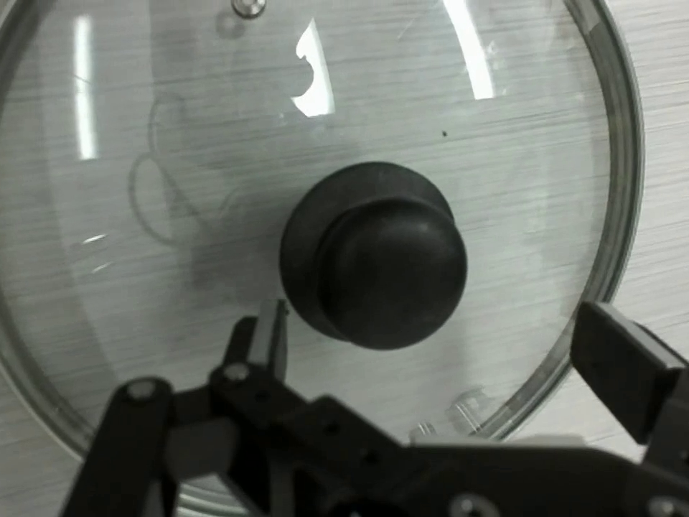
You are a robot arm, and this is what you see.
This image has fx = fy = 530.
### the knob at pixel [396, 276] further than 3 inches from cam
Yes or no?
yes

### Distance of the spot at pixel [581, 65] from the lens? Roughly is fine. Write numbers in words.
eight inches

### how far between the spot at pixel [449, 42] and the knob at pixel [396, 276]
Roughly is fine. Write numbers in words.
four inches

### Give me the direct distance from the spot at pixel [602, 240] to the spot at pixel [232, 255]. Roughly is fine. Write numbers in words.
six inches

### Which object lies further away from the lens, the spot at pixel [164, 72] or the spot at pixel [602, 240]?
the spot at pixel [602, 240]

